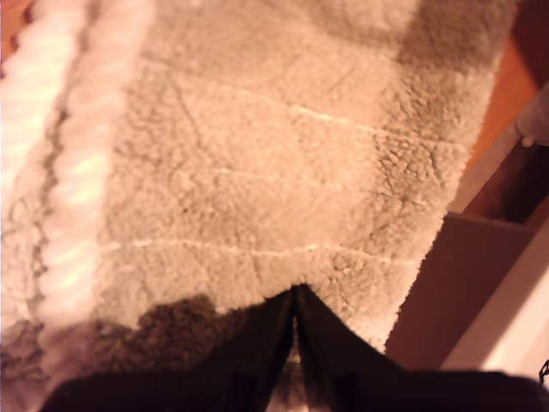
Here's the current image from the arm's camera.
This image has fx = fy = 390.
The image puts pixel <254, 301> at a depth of 0.118 meters.
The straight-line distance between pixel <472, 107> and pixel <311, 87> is 0.052 meters.
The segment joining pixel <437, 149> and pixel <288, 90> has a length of 0.051 meters.
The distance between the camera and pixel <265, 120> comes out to 0.110 meters.
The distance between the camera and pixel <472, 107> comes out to 0.123 meters.
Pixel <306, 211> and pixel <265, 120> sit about 0.030 meters from each other.
